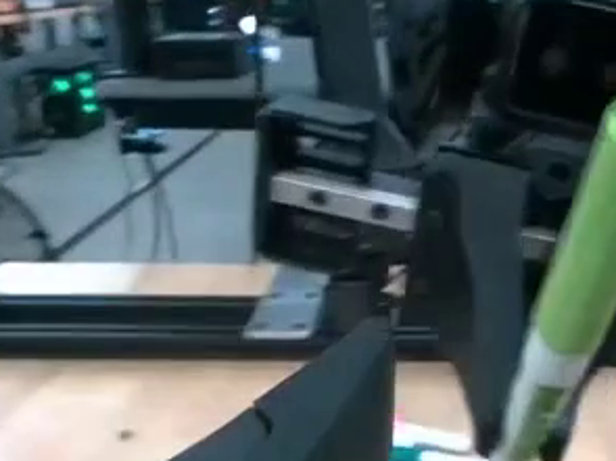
the camera and the spot at x=161, y=397 less than 600 mm apart? (yes/no)
yes

Which of the two, the spot at x=57, y=278 or the spot at x=481, y=370, is further from the camera?
spot at x=57, y=278

In this picture, how far from the camera is the spot at x=305, y=243? Answer in millimetres.
244

How far does the spot at x=197, y=247 lie from the point of view of this shot? Answer in millimetres.
2870

What's the z-distance of the spot at x=560, y=305 from the camera? Answer in millimetres.
111

How far does the camera sit from the spot at x=82, y=224? Answer in millimetres.
3277

